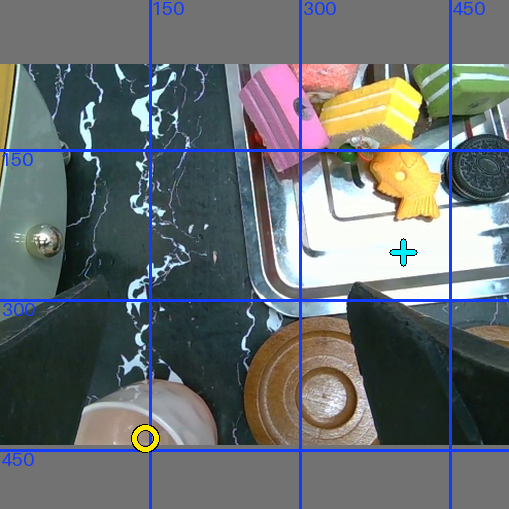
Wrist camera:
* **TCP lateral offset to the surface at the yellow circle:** 5.8 cm left.
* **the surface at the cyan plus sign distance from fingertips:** 18.6 cm.
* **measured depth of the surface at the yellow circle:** 28.5 cm.
